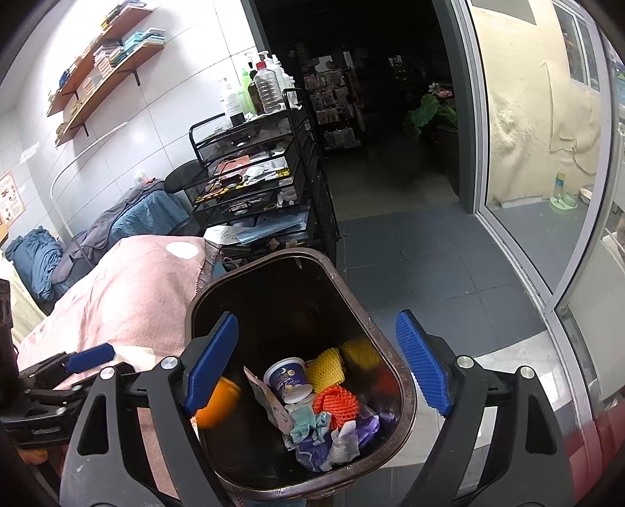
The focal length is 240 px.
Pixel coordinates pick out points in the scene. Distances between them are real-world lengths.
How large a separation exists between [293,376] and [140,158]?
1.563 m

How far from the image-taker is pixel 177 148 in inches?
44.46

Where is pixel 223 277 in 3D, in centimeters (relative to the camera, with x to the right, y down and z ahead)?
(-13.7, 3.8, 33.2)

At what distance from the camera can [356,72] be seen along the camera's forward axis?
8.593 ft

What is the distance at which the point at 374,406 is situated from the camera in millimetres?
335

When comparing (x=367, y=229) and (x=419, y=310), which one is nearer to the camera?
(x=419, y=310)

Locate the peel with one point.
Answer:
(219, 402)

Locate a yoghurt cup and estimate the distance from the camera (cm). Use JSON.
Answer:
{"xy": [287, 374], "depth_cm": 40.5}

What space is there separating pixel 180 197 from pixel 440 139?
1.867m

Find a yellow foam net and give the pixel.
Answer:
(326, 371)

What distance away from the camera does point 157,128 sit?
103.7cm

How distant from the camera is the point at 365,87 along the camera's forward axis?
9.054 ft

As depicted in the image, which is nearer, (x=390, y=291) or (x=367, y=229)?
(x=390, y=291)

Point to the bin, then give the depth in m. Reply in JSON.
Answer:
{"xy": [340, 281], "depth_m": 0.281}

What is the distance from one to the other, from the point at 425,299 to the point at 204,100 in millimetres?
1449

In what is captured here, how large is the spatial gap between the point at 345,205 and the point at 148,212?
1.348 metres

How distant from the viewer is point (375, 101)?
113.44 inches

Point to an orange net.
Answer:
(336, 402)

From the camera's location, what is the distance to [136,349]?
185 millimetres

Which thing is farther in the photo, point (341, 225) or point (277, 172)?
point (341, 225)

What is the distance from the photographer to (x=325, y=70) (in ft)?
7.970

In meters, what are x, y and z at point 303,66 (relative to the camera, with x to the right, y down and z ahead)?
(-0.180, -2.373, 2.408)
